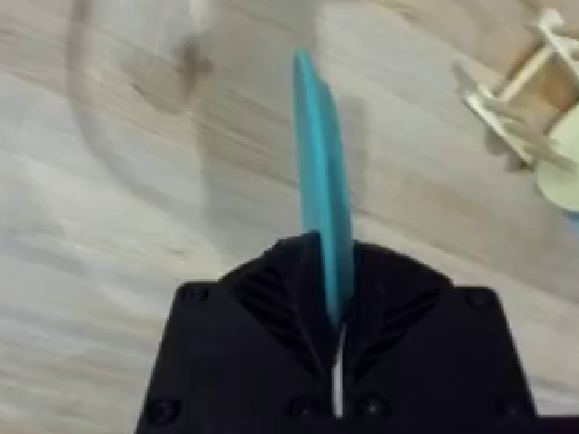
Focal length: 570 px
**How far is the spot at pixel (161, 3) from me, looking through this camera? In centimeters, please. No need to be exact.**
35 centimeters

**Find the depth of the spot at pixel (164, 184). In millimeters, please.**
390 millimeters

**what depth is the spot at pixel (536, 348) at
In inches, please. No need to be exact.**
20 inches

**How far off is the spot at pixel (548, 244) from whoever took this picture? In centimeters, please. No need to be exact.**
46 centimeters

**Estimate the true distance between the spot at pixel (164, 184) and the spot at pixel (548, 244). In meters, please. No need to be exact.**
0.31 meters

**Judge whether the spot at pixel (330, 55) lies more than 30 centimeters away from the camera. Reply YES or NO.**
YES

